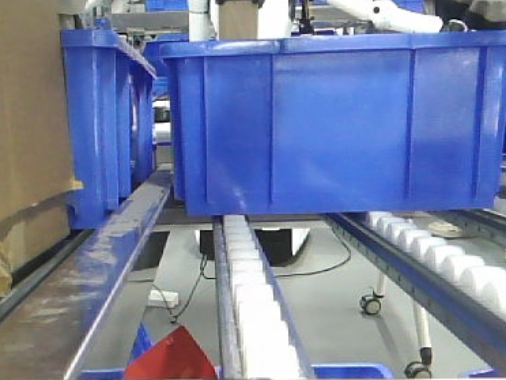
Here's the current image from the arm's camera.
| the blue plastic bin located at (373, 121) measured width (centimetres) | 17 |
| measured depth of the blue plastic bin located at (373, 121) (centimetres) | 67 |
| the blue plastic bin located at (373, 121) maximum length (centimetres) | 33 |
